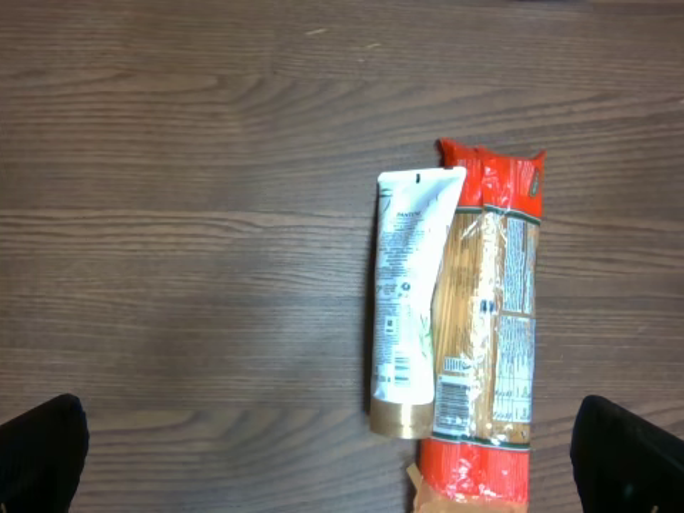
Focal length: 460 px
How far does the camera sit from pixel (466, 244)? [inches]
About 14.7 inches.
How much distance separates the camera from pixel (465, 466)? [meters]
About 0.351 meters.
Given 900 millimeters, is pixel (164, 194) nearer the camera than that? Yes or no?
Yes.
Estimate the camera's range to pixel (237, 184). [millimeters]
About 390 millimeters.
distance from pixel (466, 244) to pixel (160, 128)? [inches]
About 10.8 inches.
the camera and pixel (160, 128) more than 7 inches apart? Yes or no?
Yes.
